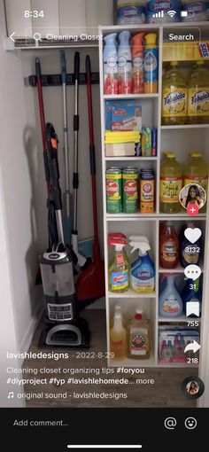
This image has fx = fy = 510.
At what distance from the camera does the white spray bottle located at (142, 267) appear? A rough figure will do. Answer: 2.4 meters
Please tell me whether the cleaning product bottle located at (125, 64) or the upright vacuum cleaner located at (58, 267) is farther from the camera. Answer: the upright vacuum cleaner
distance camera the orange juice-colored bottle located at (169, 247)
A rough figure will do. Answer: 2.3 meters
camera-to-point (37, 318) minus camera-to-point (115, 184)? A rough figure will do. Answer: 0.4 meters
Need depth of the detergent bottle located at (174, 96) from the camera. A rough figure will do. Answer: 2.0 meters
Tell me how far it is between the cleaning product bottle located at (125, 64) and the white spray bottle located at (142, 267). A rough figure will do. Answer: 0.9 meters
